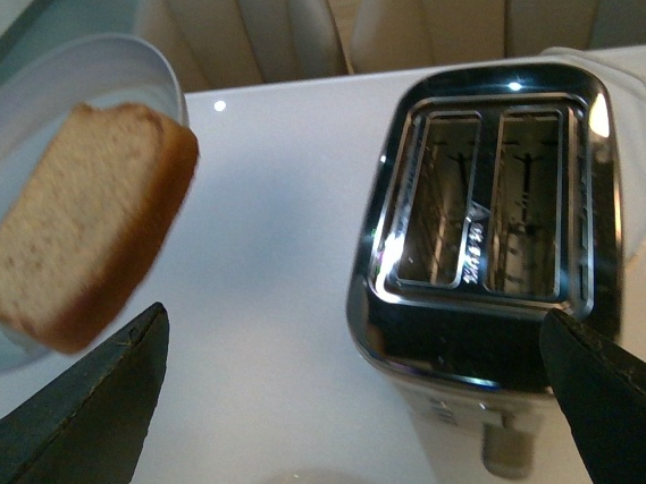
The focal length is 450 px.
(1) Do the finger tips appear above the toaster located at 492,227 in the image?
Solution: Nope.
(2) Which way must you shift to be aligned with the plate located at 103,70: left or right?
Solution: Should be left.
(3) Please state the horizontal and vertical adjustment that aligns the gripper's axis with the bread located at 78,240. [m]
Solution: The alignment correction needed for the bread located at 78,240 in the end effector's frame is 0.102 m to the left and 0.026 m down.
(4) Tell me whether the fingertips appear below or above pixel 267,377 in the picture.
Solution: In the picture, the fingertips are above pixel 267,377.
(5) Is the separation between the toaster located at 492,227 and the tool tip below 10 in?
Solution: yep
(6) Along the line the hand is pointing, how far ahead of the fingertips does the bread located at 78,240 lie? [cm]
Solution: Looks like 7.4 cm.
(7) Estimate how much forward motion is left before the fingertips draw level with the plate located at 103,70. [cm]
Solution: 22.2 cm in the pointing direction.
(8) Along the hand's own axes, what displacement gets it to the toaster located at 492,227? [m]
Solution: Measured from the fingertips in the tool frame, the toaster located at 492,227 lies 0.100 m to the right, 0.074 m down and 0.165 m forward.
